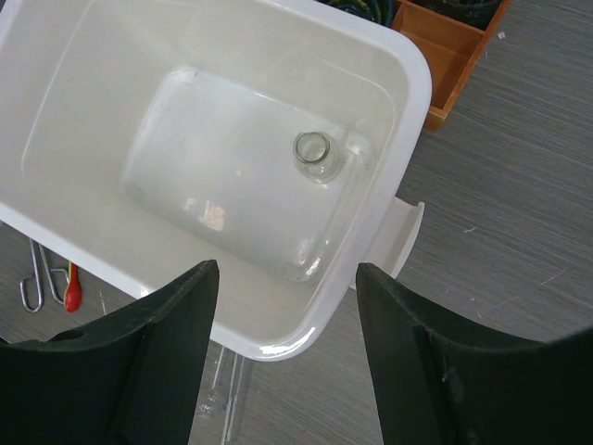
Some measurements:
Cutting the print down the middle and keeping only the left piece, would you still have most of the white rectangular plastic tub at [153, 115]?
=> yes
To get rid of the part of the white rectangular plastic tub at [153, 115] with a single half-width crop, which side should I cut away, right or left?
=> left
